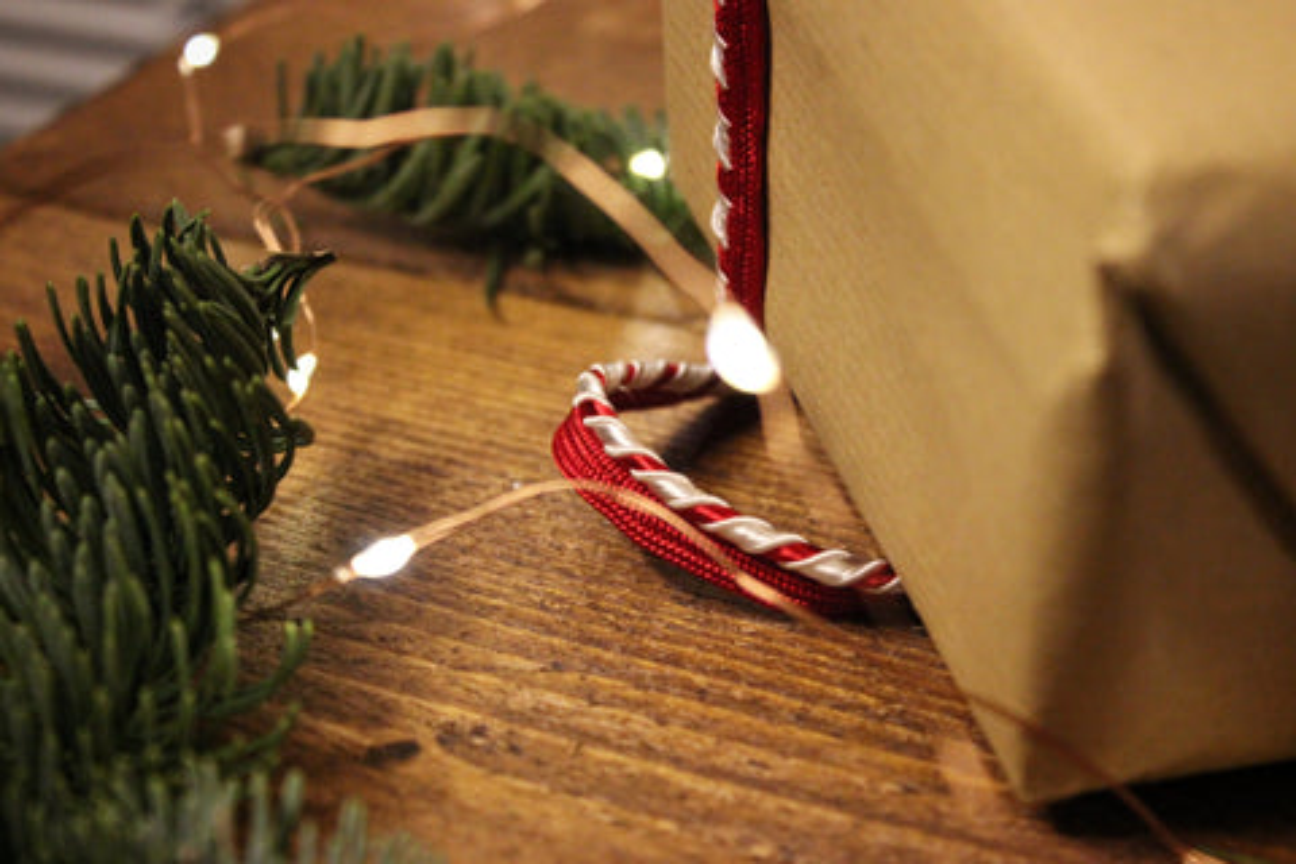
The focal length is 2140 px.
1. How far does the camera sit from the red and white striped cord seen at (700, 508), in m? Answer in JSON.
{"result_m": 0.291}
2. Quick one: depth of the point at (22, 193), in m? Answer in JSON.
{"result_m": 0.381}
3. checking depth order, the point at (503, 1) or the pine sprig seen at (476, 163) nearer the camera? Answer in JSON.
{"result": "pine sprig seen at (476, 163)"}
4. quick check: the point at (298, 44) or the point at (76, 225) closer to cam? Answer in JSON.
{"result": "point at (76, 225)"}
